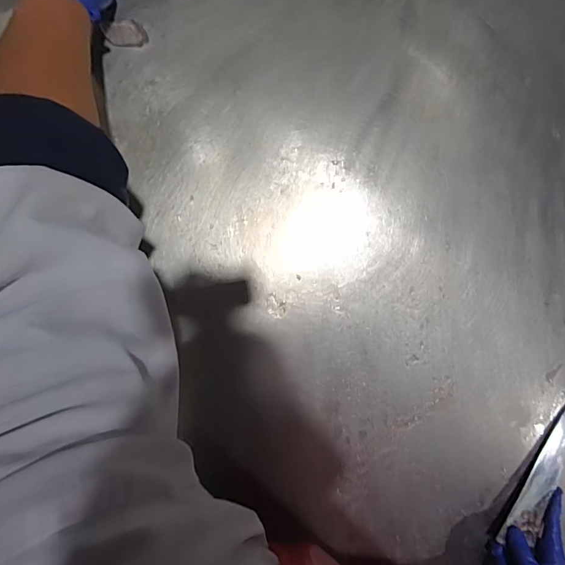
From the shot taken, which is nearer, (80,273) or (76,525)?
(76,525)

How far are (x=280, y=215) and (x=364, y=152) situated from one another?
13.5 centimetres

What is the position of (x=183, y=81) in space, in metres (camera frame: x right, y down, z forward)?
(-0.116, -0.240, 0.488)

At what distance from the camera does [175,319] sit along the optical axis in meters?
0.509

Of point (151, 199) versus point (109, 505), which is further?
point (151, 199)

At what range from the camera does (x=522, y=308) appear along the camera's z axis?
1.730 ft

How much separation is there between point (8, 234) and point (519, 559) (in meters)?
0.654

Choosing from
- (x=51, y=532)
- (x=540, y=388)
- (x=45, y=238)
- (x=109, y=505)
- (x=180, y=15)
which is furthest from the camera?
(x=540, y=388)

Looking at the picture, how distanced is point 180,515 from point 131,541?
0.042m

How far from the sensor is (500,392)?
0.540m

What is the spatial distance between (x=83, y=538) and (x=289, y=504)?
0.416 meters

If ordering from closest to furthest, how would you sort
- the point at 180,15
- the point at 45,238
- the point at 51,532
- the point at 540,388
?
the point at 51,532 < the point at 45,238 < the point at 180,15 < the point at 540,388

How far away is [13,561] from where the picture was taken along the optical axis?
145 mm

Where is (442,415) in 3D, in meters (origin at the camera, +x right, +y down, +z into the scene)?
(0.217, 0.179, 0.528)

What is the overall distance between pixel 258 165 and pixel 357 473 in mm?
421

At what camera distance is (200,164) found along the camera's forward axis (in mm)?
496

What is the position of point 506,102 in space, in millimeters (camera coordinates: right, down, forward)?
(302, -243, 514)

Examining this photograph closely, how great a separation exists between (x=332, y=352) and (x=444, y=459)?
0.708 feet

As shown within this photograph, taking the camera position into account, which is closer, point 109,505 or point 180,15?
point 109,505

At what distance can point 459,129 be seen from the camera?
1.677ft

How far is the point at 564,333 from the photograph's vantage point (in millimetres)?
533

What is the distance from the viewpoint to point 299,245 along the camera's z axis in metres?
0.511

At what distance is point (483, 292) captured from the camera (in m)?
0.525
